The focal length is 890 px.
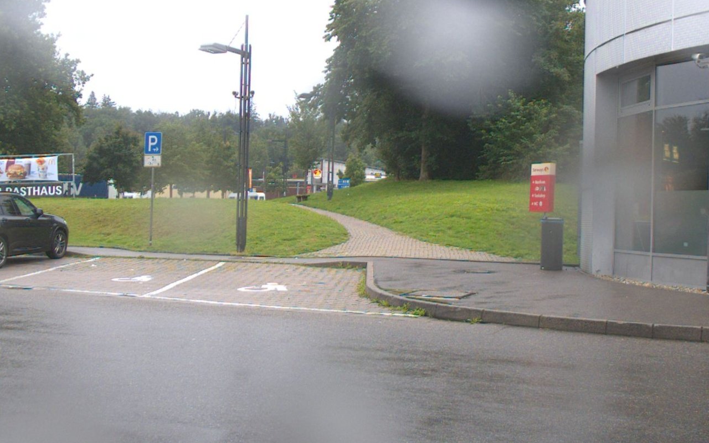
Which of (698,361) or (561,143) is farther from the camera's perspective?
(561,143)

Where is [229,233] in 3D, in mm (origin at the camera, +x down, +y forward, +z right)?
(337, 26286, -3708)

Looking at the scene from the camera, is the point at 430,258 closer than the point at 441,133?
Yes

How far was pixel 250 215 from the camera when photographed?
1104 inches

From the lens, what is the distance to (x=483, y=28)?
40524mm

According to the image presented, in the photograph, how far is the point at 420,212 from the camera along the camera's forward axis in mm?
31043

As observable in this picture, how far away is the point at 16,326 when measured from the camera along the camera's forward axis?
10.7 metres

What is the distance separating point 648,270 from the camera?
15.9 metres

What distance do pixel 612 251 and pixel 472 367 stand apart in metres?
9.69

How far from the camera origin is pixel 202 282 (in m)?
16.7

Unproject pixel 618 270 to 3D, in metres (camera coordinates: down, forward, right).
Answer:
(0.87, 17.03, 4.96)

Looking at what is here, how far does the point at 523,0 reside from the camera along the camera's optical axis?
141ft

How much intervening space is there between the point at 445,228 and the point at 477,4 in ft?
56.9

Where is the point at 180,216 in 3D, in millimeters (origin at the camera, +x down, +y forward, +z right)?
(-168, 28906, -5657)

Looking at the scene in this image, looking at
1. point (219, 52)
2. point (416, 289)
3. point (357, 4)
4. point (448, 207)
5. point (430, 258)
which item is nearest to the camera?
point (416, 289)

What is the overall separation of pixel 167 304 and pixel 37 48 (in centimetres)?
4645

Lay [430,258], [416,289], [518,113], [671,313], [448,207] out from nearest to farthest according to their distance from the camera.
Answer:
[671,313] → [416,289] → [430,258] → [448,207] → [518,113]

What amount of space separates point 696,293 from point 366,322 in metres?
5.48

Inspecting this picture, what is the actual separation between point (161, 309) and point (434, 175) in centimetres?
3943

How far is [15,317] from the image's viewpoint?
11501 millimetres

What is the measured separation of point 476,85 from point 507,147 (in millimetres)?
4057

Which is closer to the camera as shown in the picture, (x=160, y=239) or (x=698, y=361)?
(x=698, y=361)

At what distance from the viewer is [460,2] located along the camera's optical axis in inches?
1646
